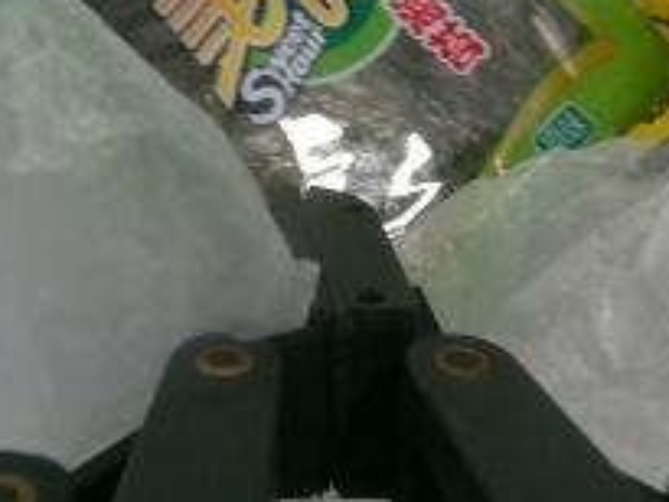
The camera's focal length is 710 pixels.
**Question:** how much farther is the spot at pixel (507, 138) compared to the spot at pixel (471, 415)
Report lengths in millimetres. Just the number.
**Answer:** 92

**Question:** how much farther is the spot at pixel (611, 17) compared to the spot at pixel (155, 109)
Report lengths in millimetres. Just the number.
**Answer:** 73

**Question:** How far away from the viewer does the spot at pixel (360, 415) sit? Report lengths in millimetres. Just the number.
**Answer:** 80

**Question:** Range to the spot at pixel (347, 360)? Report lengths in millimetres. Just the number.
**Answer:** 78

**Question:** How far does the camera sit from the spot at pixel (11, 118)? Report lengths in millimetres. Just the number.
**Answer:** 93

